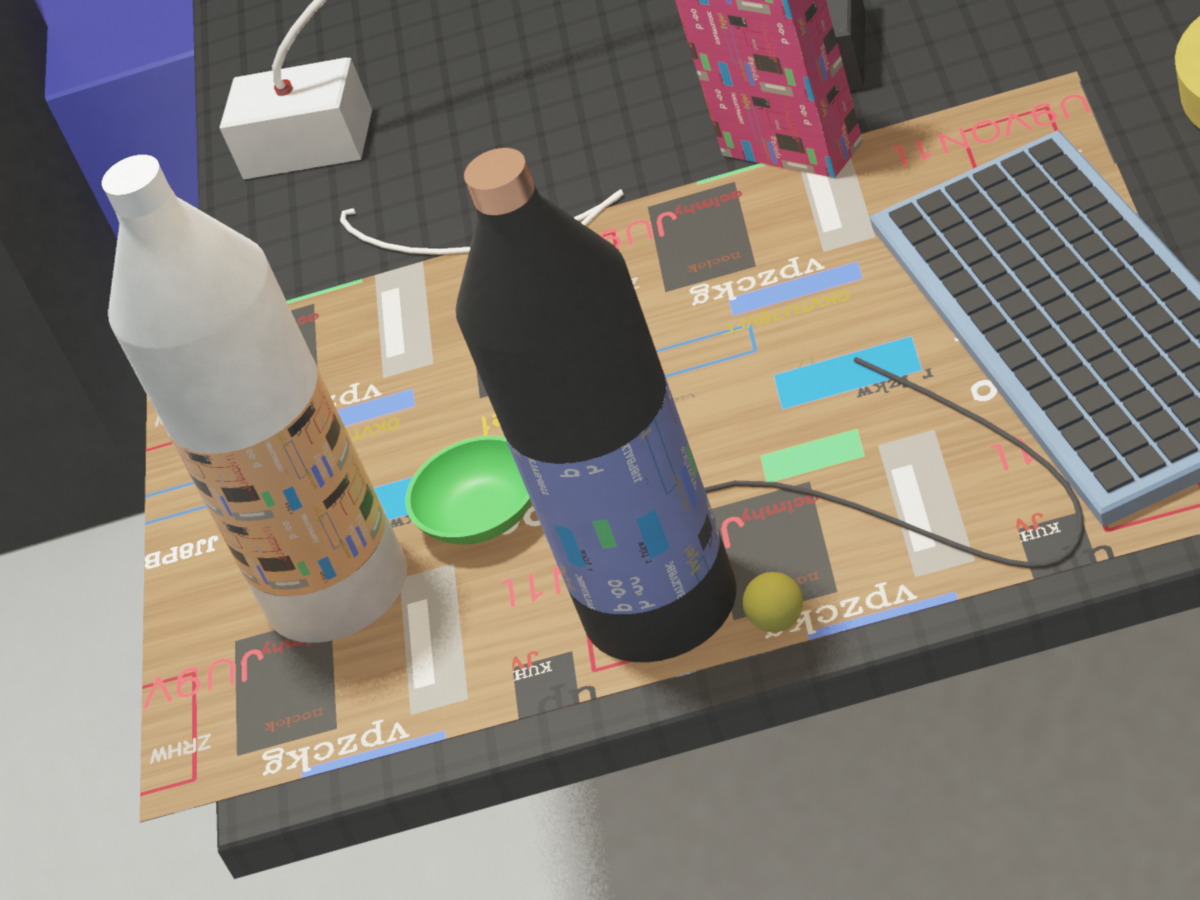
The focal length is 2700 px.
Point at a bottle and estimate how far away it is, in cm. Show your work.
Location: (248, 412)
Opposite edges: (166, 430), (314, 361)
Apparent span = √((314 − 166)² + (430 − 361)²) = 163 px
True span ≈ 8.6 cm
Depth = focal length × true span / apparent span = 2700 × 8.6 / 163 = 142.5 cm
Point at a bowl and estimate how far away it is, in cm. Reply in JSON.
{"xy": [468, 492], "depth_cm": 158.0}
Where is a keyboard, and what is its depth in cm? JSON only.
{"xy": [1066, 316], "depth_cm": 153.1}
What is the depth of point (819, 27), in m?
1.644
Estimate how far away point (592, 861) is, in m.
2.450
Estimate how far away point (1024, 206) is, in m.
1.607
